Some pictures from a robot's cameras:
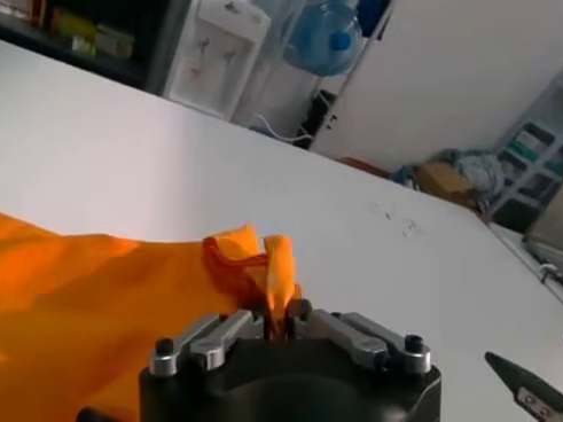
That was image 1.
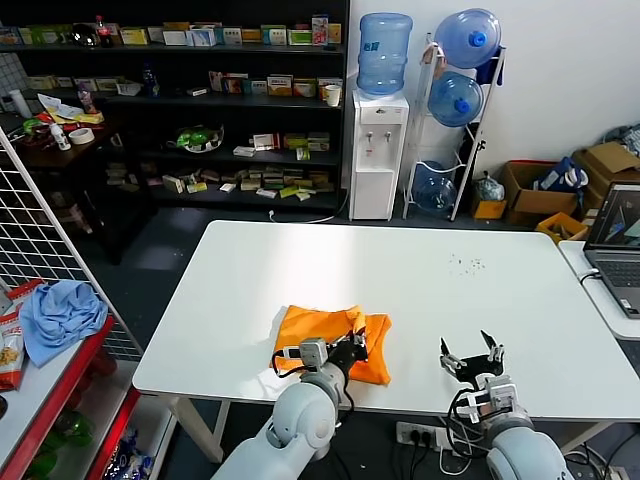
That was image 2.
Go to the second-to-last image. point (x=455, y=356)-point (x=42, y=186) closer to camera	Point (x=42, y=186).
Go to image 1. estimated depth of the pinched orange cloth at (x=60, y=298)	0.25 meters.
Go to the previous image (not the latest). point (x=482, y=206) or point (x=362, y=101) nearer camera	Point (x=362, y=101).
